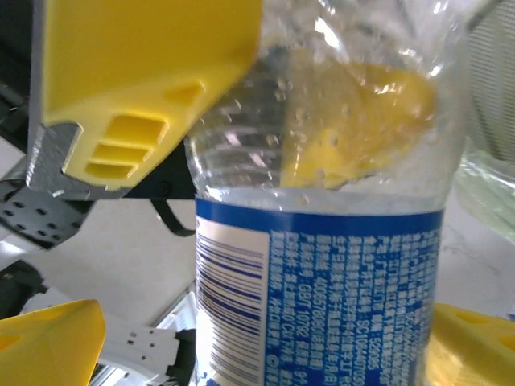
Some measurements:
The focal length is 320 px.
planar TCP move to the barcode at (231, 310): 5 mm to the left, then 25 mm up
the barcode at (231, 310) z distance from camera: 62 mm
